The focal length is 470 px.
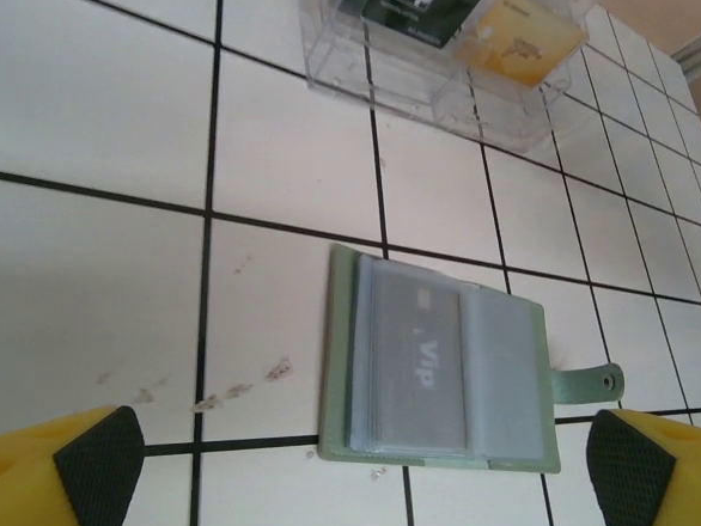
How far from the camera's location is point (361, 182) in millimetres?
273

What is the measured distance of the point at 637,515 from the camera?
0.08m

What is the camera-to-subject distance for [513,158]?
1.207ft

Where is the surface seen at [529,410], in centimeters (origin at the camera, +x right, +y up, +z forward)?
(10.5, -8.6, 27.4)

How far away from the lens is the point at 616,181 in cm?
45.3

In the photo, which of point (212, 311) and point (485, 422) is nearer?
point (212, 311)

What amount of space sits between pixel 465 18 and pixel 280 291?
0.21 meters

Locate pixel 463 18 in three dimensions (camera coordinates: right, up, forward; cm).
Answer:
(7.2, 15.6, 29.8)

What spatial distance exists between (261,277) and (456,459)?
0.13 m

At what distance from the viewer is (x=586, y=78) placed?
0.50 m

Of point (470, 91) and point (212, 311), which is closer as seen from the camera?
point (212, 311)

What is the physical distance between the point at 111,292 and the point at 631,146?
0.53 m

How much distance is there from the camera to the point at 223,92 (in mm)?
243

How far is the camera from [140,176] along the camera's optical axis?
0.674ft

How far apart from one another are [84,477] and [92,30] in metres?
0.21

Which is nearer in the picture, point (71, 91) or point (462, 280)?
point (71, 91)

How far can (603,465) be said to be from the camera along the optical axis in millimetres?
89
